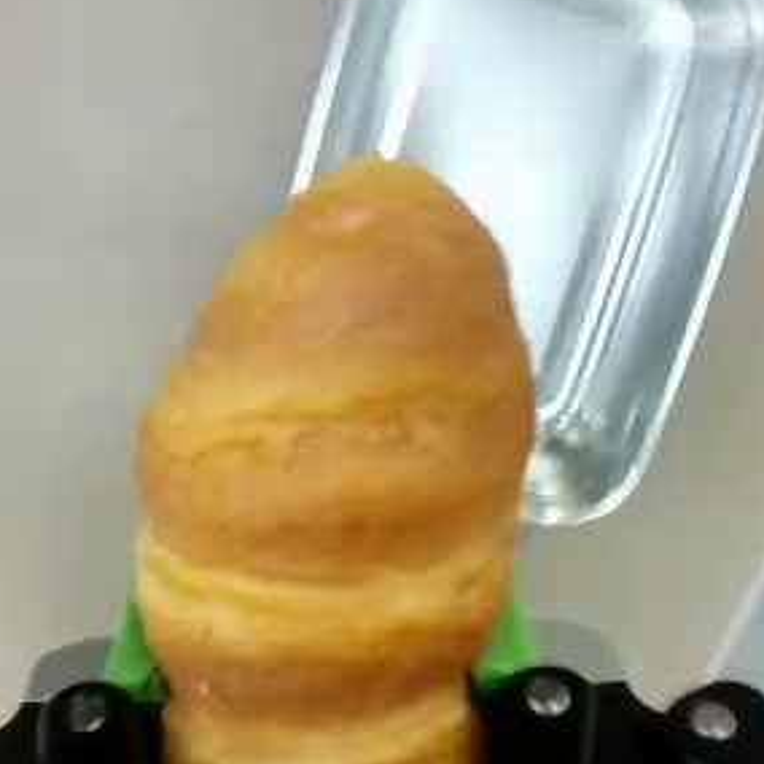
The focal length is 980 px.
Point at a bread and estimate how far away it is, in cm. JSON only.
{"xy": [337, 426], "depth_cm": 9.8}
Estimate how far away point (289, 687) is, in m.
0.100
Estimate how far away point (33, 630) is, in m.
0.382
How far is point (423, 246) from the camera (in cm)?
10.2
